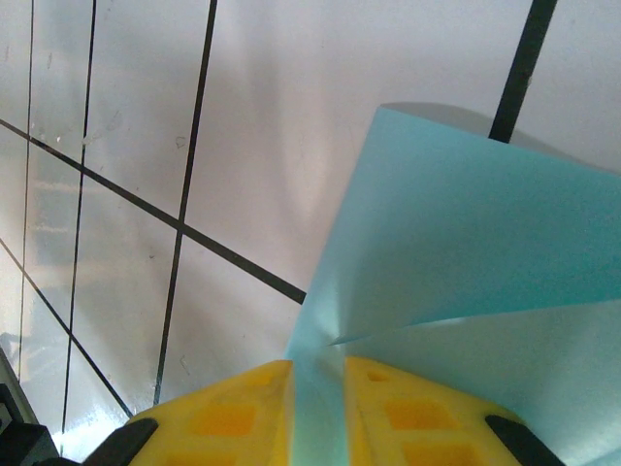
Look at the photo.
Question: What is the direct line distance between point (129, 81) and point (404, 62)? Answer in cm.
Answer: 13.1

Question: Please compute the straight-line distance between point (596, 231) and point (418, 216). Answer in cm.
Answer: 3.1

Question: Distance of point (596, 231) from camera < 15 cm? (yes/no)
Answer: Yes.

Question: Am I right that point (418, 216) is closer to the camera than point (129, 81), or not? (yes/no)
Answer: Yes.

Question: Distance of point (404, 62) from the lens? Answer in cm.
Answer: 8.3

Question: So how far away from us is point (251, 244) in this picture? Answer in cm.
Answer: 11.8

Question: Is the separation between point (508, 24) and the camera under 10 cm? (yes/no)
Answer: Yes.

